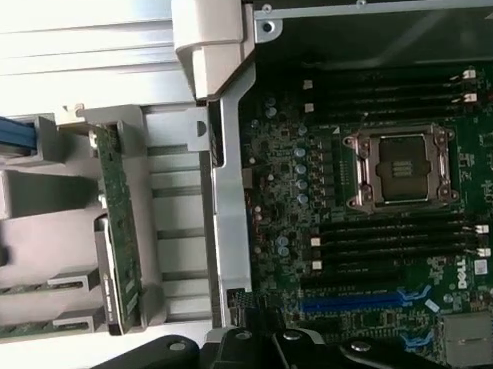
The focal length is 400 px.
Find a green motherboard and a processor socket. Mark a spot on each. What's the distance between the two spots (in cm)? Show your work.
Green motherboard: pixel (399, 184), depth ≈ 35.1 cm
Processor socket: pixel (401, 161), depth ≈ 35.1 cm
Offset across the image ≈ 2.1 cm
Depth offset = 35.1 − 35.1 = 0.0 cm
Total distance = √(offset across the image² + depth offset²) = √(2.1² + 0.0²) = 2.1 cm
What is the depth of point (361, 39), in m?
0.282
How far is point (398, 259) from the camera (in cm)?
35.3
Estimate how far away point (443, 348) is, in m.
0.354
